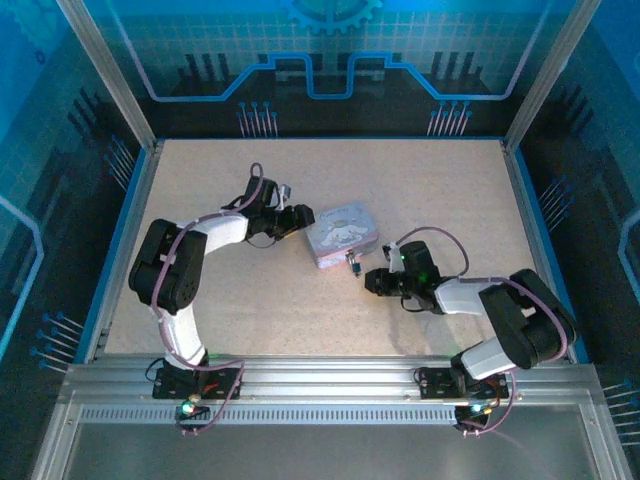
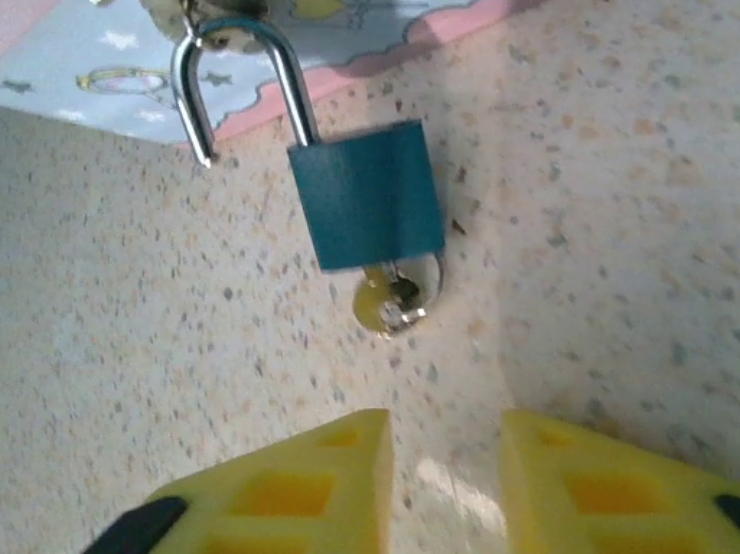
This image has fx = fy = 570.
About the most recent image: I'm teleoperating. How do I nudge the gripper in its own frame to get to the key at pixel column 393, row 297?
0.010 meters to the left, 0.011 meters up and 0.025 meters forward.

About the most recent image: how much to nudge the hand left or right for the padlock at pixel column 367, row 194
0.014 meters to the left, roughly.

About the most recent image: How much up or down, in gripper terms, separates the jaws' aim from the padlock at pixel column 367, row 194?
About 0.035 meters up.

